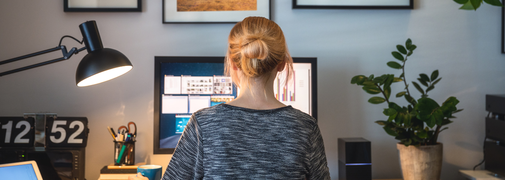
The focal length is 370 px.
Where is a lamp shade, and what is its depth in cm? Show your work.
Position in the image: (99, 59)
Edges: (86, 21), (106, 80)
Span in the image = sqrt((106 - 86)^2 + (80 - 21)^2) = 62 px
True span: about 17.8 cm
Distance = focal length * true span / span in the image = 370 * 17.8 / 62 = 106.2 cm
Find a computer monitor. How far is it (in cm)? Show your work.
Position in the image: (214, 89)
Edges: (155, 100), (315, 79)
Span in the image = sqrt((315 - 155)^2 + (100 - 79)^2) = 161 px
True span: about 65.2 cm
Distance = focal length * true span / span in the image = 370 * 65.2 / 161 = 149.8 cm
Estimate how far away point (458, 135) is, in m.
1.666
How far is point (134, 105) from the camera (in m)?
1.610
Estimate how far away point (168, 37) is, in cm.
162.0
